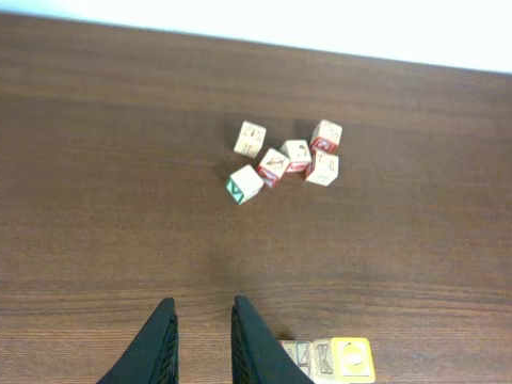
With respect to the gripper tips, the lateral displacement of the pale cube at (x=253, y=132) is 57 mm right.
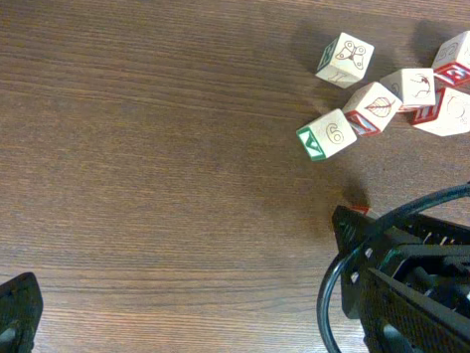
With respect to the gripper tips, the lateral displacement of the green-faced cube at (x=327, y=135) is 101 mm right.
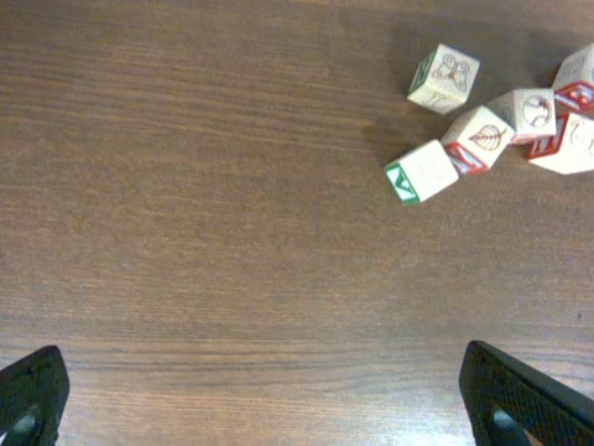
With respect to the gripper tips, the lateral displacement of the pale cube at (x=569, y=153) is 201 mm right.
